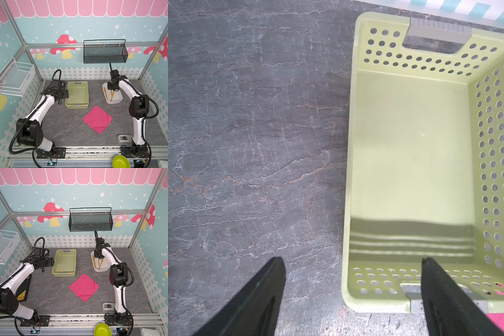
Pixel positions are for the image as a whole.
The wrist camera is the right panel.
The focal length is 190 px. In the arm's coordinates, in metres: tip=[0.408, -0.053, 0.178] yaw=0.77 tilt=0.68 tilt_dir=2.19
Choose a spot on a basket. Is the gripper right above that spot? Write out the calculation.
Basket: at (501, 116)
Where the gripper would land: (334, 228)
Gap right in the picture ≈ 0.223 m
Gap up in the picture ≈ 0.140 m
Picture right, in the arm's axes = (cos(yaw), sin(yaw)) = (cos(0.77), sin(0.77)) = (0.718, 0.696)
Picture up, in the arm's axes = (-sin(yaw), cos(yaw)) = (-0.696, 0.718)
Move = gap right · picture right + gap up · picture up = 0.223 · (0.718, 0.696) + 0.140 · (-0.696, 0.718) = (0.063, 0.256) m
Goal = tip + move = (0.408, -0.053) + (0.063, 0.256) = (0.471, 0.203) m
Length of the move = √(0.063² + 0.256²) = 0.264 m
Lined up (within 0.02 m)? 0.264 ≥ 0.02, so no
